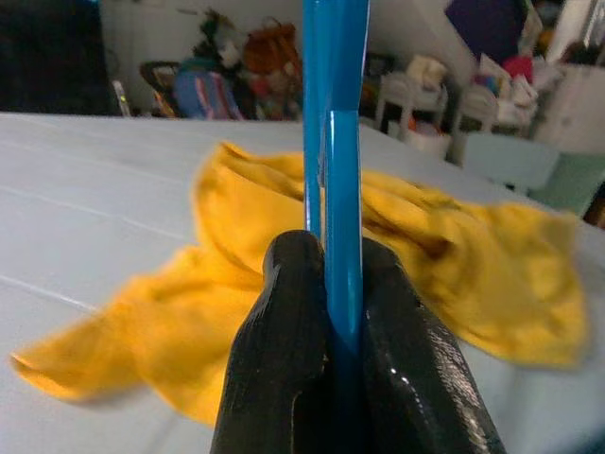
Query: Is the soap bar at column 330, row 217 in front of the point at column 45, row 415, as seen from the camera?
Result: I can't spot any soap bar.
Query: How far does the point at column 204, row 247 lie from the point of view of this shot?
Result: 27.0 cm
